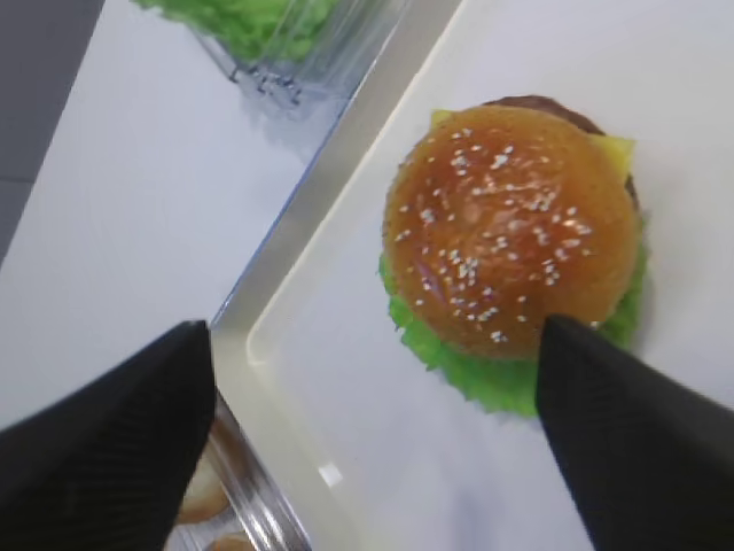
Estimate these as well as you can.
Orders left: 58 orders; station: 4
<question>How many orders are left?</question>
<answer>58 orders</answer>
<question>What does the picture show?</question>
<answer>A burger with a seeded bun, cheese and lettuce sits on a white surface, with dark gripper fingers in front and containers of lettuce and buns to the left.</answer>
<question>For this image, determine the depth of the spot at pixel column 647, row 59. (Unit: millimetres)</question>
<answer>Roughly 224 mm.</answer>
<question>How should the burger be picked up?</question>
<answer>Grip it gently from the sides and keep it level so the layers don't slide apart.</answer>
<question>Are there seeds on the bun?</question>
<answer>Yes, there are.</answer>
